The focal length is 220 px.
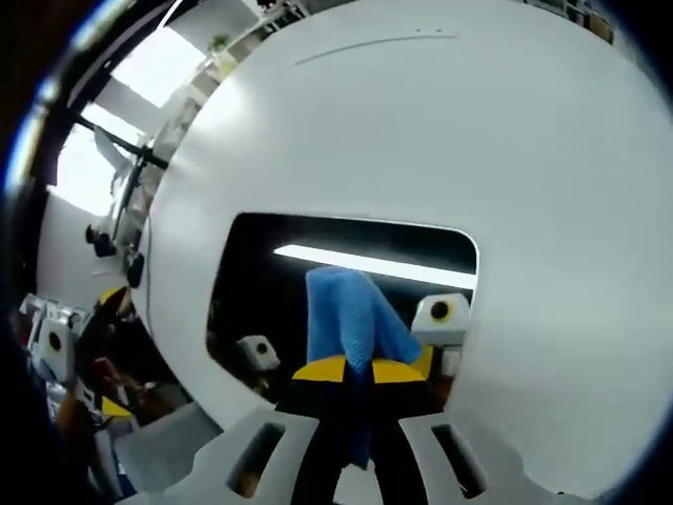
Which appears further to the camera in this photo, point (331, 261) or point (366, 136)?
point (366, 136)

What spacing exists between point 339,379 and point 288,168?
0.643 feet

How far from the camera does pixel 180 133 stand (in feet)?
9.443

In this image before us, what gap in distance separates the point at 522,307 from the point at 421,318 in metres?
0.067

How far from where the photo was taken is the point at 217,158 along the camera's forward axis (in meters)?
0.295

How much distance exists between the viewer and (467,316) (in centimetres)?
11.3

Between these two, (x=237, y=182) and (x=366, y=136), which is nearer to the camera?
(x=366, y=136)

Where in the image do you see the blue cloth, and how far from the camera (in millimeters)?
(352, 321), 110 millimeters

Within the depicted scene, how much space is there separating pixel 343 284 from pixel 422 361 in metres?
0.066

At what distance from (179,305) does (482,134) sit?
1.329 feet

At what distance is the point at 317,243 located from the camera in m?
0.165

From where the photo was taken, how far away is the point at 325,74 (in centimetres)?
24.2

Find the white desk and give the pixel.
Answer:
(526, 137)

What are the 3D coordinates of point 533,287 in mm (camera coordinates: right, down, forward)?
(117, 19, 102)

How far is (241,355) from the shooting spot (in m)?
0.173

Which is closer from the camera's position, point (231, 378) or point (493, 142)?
point (493, 142)

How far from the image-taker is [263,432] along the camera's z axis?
0.046 meters

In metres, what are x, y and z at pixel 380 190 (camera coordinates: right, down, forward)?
(0.025, -0.050, 0.160)

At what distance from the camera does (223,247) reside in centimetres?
22.2
